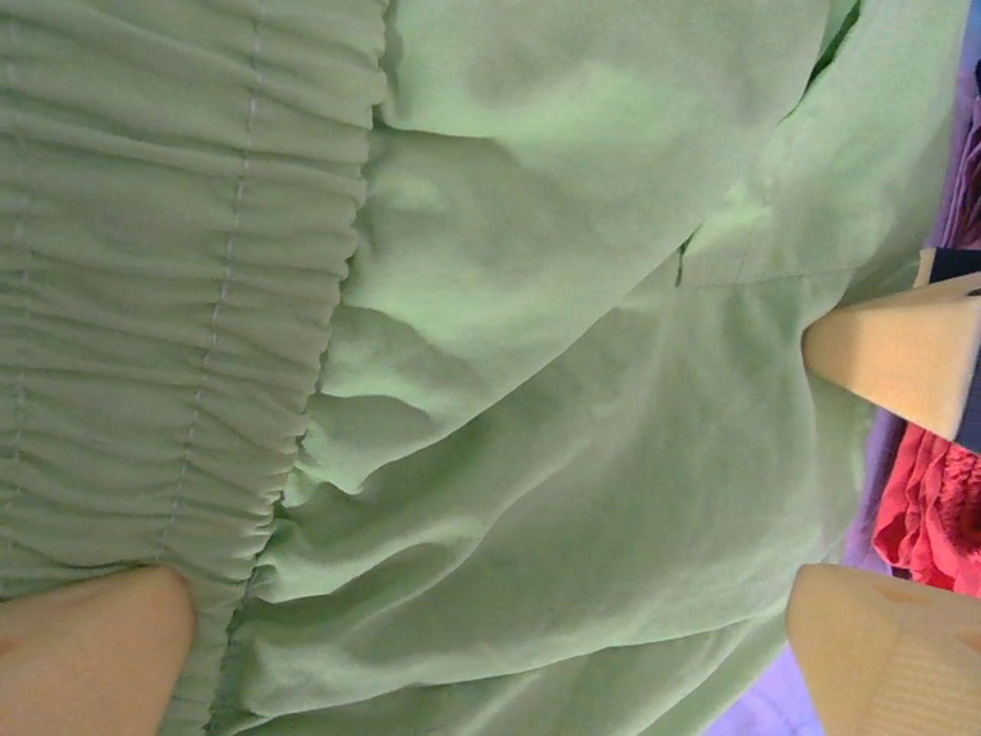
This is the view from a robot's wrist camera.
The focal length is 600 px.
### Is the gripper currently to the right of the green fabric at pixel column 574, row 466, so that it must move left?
no

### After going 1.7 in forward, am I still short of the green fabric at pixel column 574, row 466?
yes

